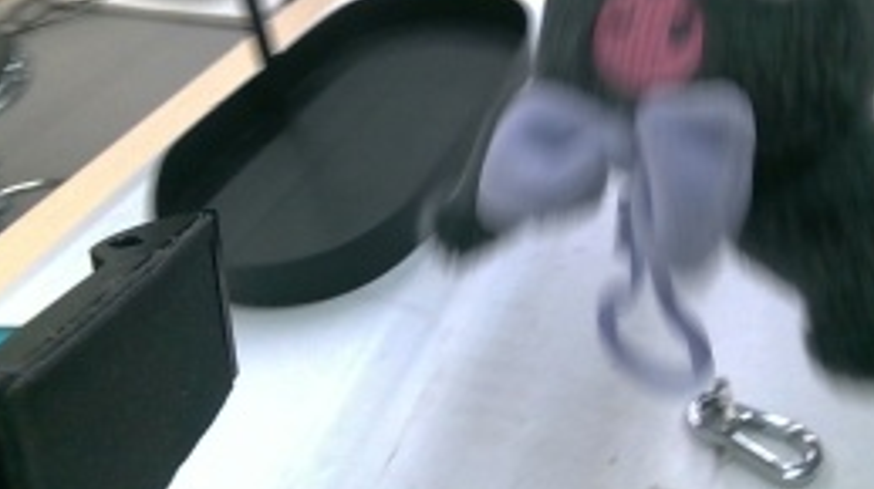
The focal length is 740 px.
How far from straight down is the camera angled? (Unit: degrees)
48 deg
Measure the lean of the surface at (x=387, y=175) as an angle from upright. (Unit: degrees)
90 deg
